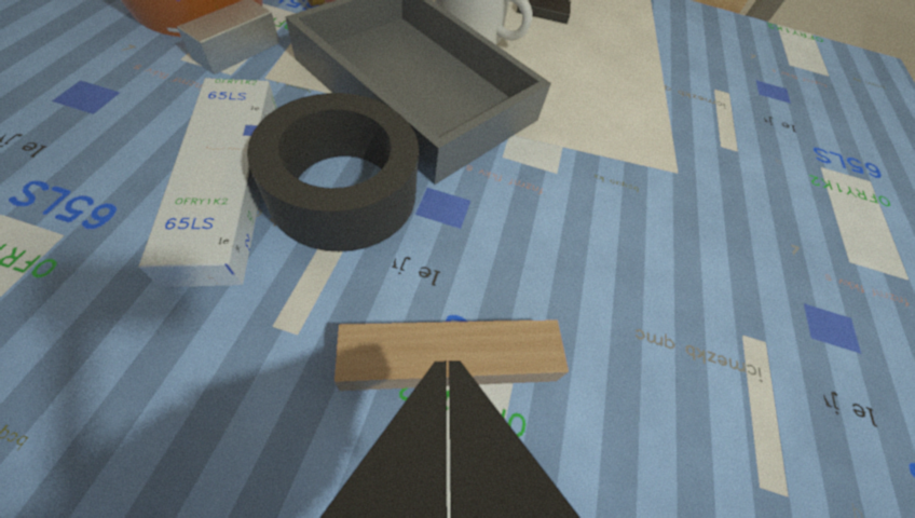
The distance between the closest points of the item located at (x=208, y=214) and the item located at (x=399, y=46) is 5 cm.
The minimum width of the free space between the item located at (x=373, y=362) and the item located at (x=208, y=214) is 8 cm.
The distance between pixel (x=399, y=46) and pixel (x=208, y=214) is 27 cm.
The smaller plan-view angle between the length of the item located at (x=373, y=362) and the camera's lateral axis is 4 deg.
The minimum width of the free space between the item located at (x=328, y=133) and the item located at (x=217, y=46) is 13 cm.
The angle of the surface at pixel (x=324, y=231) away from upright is 0 deg.
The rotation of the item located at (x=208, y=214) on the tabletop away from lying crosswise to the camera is 84 deg.
